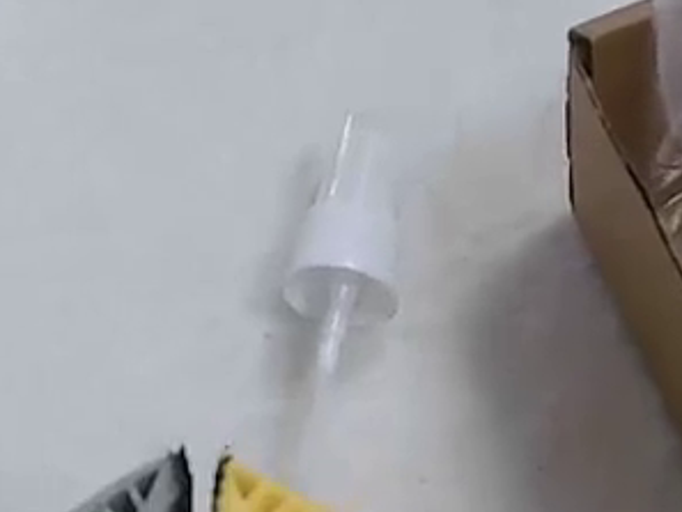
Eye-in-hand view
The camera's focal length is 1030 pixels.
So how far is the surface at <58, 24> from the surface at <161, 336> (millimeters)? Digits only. 109
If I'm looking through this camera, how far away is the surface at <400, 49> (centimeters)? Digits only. 26
